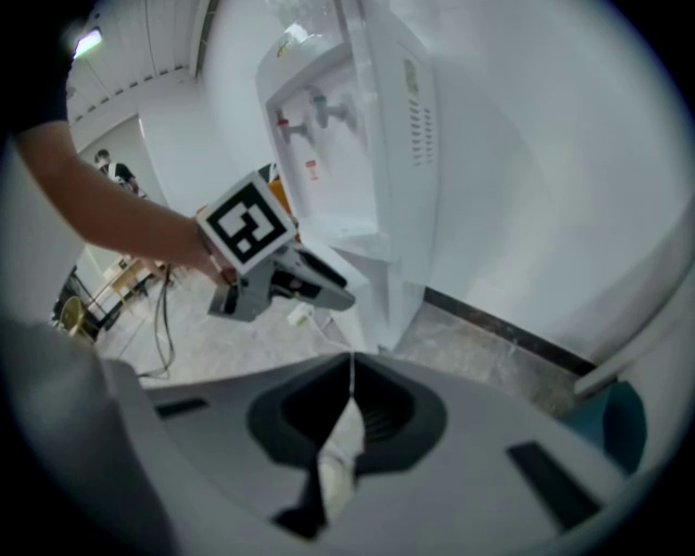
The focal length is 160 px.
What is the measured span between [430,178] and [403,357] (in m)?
0.546

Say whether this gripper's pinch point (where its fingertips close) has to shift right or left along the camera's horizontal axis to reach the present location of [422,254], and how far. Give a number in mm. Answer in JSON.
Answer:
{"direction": "right", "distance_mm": 197}

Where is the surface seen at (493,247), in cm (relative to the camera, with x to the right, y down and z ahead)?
(38.6, -7.2, 37.2)

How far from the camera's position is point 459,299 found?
543 millimetres

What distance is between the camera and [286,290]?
17.0 cm

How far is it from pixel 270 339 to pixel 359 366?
2.319 ft

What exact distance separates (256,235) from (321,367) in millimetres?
112

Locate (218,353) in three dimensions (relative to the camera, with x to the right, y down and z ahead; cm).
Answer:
(-64.7, 38.2, 59.3)

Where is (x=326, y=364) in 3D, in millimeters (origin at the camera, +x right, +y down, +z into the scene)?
(-17, 53, 86)

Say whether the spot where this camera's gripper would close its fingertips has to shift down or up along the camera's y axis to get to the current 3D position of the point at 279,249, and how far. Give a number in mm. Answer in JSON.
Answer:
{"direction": "up", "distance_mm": 77}

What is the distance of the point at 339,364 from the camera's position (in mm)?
92

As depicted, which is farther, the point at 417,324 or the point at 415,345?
the point at 417,324

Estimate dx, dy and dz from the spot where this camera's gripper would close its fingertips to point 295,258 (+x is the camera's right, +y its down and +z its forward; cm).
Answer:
(-5.8, -6.8, 6.7)

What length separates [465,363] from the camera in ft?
1.476

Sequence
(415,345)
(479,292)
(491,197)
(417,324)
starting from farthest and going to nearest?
(417,324) > (415,345) > (479,292) > (491,197)

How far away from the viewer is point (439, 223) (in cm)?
45.7

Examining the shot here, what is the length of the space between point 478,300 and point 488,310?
0.053 metres

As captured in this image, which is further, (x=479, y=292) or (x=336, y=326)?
(x=336, y=326)

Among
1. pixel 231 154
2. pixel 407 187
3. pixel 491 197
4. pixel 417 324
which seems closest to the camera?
pixel 407 187

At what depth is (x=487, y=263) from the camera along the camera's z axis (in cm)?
40.9

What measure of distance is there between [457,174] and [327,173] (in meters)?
0.326

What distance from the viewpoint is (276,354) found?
1.924ft

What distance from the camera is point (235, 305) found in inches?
6.41

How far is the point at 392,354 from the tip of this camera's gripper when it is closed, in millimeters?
503

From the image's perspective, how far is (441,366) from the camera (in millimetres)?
465

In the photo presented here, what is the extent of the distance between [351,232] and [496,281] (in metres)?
0.469

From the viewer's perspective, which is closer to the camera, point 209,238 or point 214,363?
point 209,238
